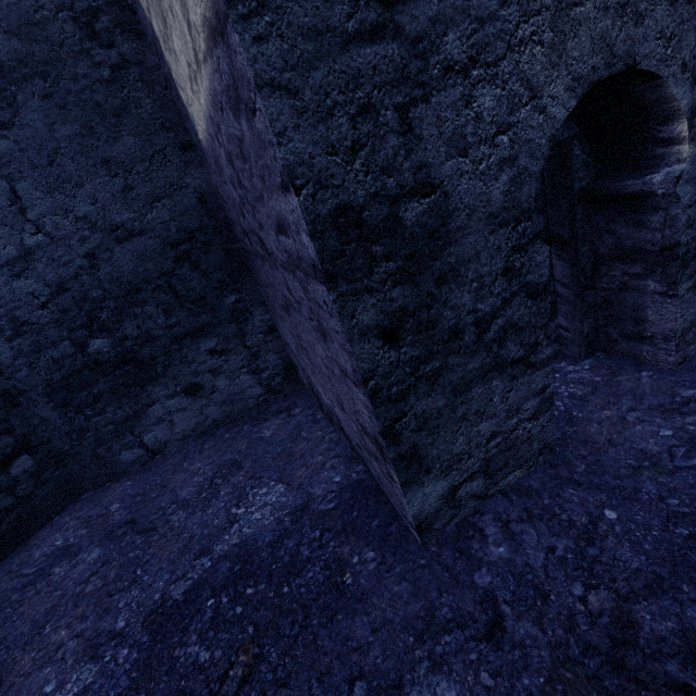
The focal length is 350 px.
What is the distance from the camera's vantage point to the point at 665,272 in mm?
2318

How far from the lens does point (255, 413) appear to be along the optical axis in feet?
13.1

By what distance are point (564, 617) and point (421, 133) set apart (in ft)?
6.90

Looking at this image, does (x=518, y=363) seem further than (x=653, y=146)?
No

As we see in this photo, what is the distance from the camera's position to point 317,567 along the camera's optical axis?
2.07 m

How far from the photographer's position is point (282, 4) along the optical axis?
1066 mm

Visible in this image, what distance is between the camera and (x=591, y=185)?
2.45 metres

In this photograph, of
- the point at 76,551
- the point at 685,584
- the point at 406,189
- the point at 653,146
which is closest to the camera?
the point at 406,189

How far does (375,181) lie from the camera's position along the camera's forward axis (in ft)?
4.34

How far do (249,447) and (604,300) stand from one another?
3.36 meters

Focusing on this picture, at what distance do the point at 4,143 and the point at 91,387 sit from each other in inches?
82.0

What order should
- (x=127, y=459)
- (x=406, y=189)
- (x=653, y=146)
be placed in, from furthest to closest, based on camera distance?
(x=127, y=459)
(x=653, y=146)
(x=406, y=189)

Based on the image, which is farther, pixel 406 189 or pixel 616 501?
pixel 616 501

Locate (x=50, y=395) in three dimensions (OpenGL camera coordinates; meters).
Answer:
(-2.77, -0.44, -3.24)

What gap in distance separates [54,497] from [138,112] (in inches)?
143

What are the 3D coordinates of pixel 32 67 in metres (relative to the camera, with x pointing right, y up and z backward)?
(-2.39, 2.12, -2.64)

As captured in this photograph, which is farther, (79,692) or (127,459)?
(127,459)

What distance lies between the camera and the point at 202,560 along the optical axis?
238 cm

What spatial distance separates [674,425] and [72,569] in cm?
437

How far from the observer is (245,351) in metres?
3.80

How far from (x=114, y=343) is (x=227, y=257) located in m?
1.35

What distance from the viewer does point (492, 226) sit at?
1.59m

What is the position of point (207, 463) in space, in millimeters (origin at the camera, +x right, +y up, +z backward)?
(-1373, -1129, -3393)
